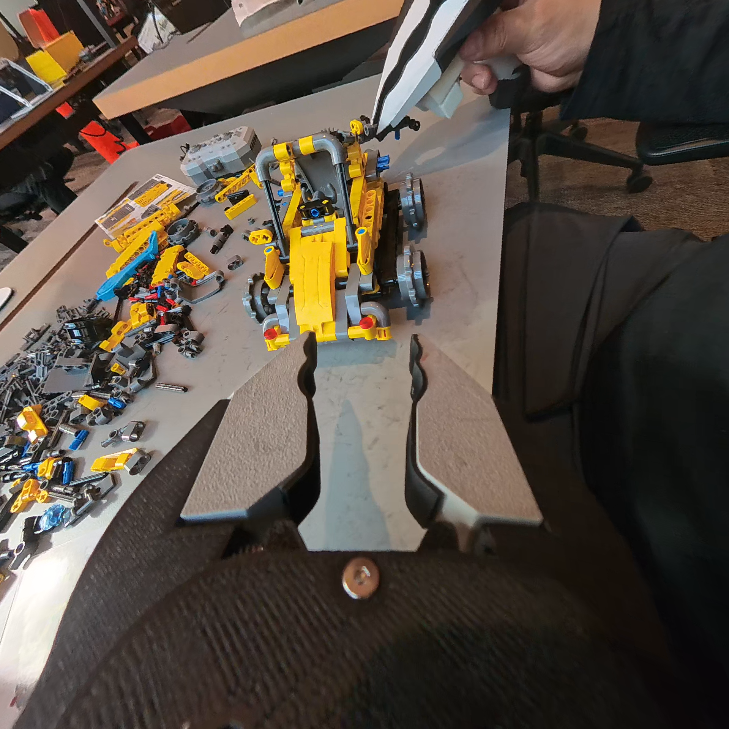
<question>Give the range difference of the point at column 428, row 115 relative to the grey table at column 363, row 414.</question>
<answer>6.2 inches</answer>
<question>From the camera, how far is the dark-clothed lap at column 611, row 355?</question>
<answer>8.4 inches</answer>
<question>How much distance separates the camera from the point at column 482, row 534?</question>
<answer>2.4 inches</answer>
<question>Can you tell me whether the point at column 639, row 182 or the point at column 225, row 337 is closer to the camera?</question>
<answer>The point at column 225, row 337</answer>
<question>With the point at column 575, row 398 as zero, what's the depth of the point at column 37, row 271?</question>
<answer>8.7 inches</answer>
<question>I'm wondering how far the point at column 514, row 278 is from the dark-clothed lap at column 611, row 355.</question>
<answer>4.8 inches</answer>
